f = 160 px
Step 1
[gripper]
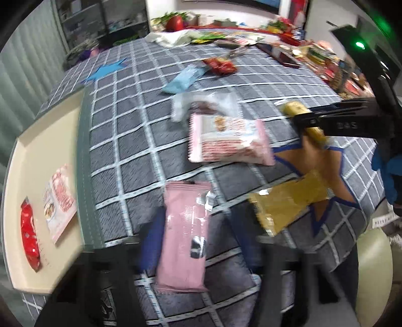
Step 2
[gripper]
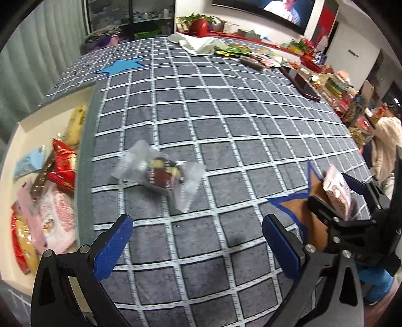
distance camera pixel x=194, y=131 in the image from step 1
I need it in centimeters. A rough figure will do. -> 14
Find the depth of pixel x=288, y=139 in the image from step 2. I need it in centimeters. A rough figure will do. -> 21
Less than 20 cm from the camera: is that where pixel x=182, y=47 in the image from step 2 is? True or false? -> false
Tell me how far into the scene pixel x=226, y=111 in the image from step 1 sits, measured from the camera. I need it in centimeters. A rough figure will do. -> 15
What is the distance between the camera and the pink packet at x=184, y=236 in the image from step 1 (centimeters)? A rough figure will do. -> 10
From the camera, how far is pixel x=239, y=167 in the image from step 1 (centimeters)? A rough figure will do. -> 13
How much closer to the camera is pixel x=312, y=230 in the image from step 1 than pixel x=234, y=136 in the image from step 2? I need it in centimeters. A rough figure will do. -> 9
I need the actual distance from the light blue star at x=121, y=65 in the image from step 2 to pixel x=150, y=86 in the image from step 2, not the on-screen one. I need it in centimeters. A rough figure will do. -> 14
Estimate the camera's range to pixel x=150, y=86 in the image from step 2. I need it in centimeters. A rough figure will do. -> 23
